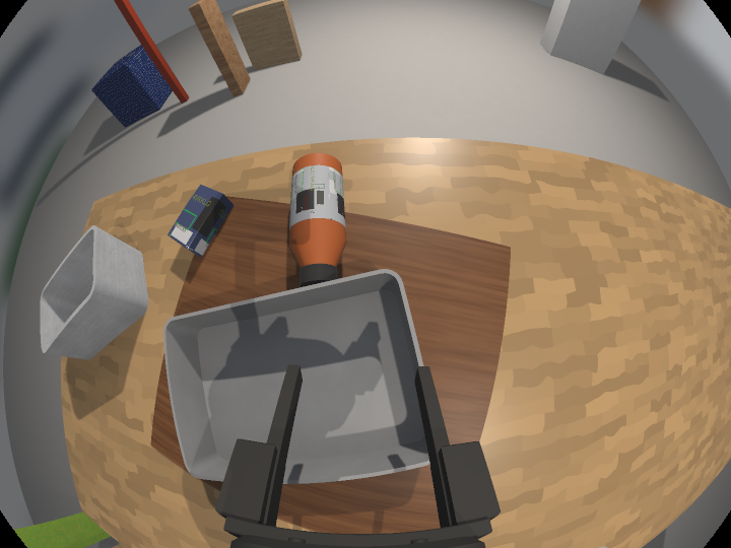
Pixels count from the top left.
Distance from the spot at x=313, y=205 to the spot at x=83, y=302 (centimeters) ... 25.8cm
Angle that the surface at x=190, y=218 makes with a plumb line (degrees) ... 90°
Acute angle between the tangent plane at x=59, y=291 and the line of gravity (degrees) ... 0°
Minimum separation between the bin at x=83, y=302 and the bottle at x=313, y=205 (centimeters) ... 20.0cm
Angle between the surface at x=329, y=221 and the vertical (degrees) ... 54°
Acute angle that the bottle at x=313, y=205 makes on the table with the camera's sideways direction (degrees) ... 85°
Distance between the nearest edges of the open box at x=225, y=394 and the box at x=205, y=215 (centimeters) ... 7.4cm
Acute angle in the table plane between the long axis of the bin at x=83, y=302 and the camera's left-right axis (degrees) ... 29°
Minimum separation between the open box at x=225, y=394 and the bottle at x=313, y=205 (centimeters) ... 0.4cm
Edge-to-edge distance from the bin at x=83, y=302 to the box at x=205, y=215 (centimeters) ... 6.9cm
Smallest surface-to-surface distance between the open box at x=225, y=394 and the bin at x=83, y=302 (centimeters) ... 9.3cm
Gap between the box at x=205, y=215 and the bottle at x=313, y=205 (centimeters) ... 7.8cm
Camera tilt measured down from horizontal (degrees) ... 72°
